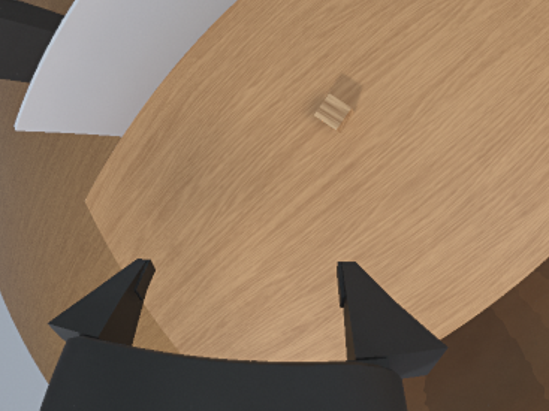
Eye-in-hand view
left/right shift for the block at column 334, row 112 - right 6.4 cm
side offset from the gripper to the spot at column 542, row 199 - right 35.2 cm
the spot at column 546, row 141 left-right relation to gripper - right
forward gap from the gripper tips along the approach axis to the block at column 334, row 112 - 26.1 cm
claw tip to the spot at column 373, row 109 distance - 30.8 cm
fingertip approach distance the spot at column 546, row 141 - 21.2 cm
